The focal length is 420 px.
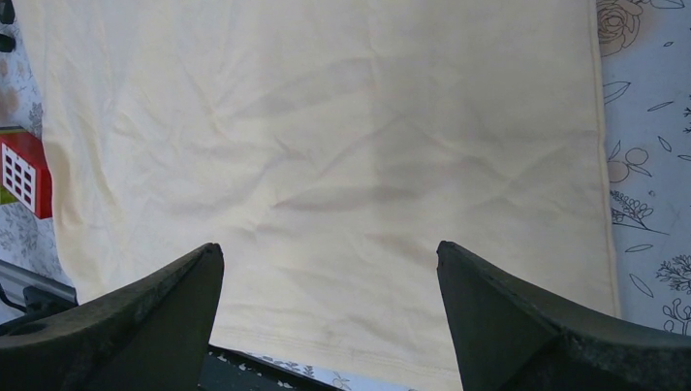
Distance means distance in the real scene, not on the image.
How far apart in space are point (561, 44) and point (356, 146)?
123 mm

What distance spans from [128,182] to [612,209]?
1.281 feet

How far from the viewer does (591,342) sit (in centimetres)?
6.3

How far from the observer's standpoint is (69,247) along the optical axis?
45.7 cm

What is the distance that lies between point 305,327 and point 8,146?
40.5 centimetres

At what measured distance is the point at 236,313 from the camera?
0.35m

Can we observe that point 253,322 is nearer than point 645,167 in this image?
No

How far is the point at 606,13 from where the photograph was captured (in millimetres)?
191

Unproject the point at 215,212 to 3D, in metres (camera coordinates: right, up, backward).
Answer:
(-0.108, -0.014, -0.343)

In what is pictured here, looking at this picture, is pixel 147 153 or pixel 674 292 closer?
pixel 674 292

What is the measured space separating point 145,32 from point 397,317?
303mm

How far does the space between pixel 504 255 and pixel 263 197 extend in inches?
6.79

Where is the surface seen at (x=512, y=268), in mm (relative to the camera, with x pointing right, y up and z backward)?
(91, -40, -232)

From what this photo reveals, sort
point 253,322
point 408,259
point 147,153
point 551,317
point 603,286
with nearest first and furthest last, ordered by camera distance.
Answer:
point 551,317 → point 603,286 → point 408,259 → point 253,322 → point 147,153

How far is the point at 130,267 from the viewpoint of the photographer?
0.43 metres

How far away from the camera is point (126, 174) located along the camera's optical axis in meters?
0.40

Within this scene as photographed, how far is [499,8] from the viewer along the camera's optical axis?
8.31 inches

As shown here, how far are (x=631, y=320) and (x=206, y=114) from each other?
0.996ft

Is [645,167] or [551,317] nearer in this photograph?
[551,317]

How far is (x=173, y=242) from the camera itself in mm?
379

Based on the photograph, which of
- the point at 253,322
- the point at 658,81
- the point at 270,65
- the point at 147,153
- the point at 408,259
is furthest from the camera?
the point at 147,153

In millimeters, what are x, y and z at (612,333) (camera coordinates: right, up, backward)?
(43, -22, -69)

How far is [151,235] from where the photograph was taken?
1.297ft
